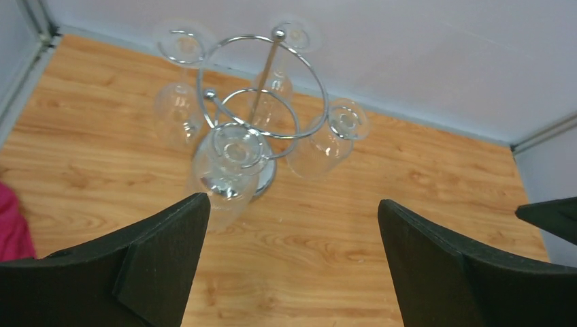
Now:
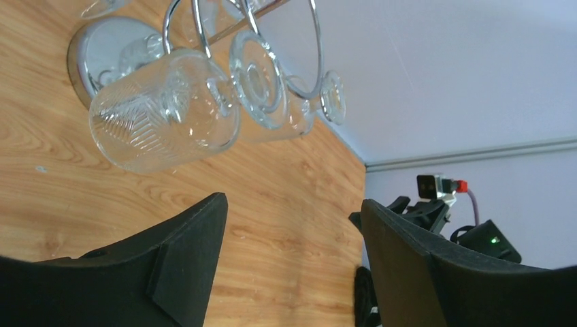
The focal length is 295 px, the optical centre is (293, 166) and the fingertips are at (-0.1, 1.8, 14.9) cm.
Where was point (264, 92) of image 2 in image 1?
[246, 154]
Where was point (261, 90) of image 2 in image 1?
[244, 153]
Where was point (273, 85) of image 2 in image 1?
[247, 148]
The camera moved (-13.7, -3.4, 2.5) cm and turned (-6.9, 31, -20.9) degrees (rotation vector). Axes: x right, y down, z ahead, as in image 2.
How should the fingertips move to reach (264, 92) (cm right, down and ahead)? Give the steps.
Match in image 1: (246, 154)
Lens distortion: small
Corrected for the turn = (246, 154) rotated by (6.9, -31, 20.9) degrees = (65, 53)
Disparity in x = 65 - 264 = -199 px
Pixels from centre = 65 - 293 = -228 px
Depth = (focal length · move right - pixels from centre · move ahead) / disparity = (295 · (-13.7) - (-228) · 2.5) / (-199) = (-4041.5 - (-570)) / (-199) = -3471.5 / (-199) = 17.4 cm
Right of the camera = (x - centre x) · depth / focal length = (264 - 293) · 17.4 / 295 = -1.7 cm
Down from the camera = (y - centre y) · depth / focal length = (92 - 166) · 17.4 / 295 = -4.4 cm
Offset = (right, down, depth) - fingertips = (-1.7, -4.4, 17.4) - (-0.1, 1.8, 14.9) = (-1.6, -6.2, 2.5) cm
Would the fingertips close on that exact spot? no
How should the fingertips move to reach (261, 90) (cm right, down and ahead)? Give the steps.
Match in image 1: (244, 153)
Lens distortion: small
Corrected for the turn = (244, 153) rotated by (6.9, -31, 20.9) degrees = (63, 51)
Disparity in x = 63 - 261 = -198 px
Pixels from centre = 63 - 293 = -230 px
Depth = (focal length · move right - pixels from centre · move ahead) / disparity = (295 · (-13.7) - (-230) · 2.5) / (-198) = (-4041.5 - (-575)) / (-198) = -3466.5 / (-198) = 17.5 cm
Right of the camera = (x - centre x) · depth / focal length = (261 - 293) · 17.5 / 295 = -1.9 cm
Down from the camera = (y - centre y) · depth / focal length = (90 - 166) · 17.5 / 295 = -4.5 cm
Offset = (right, down, depth) - fingertips = (-1.9, -4.5, 17.5) - (-0.1, 1.8, 14.9) = (-1.8, -6.3, 2.6) cm
Would the fingertips close on that exact spot? no
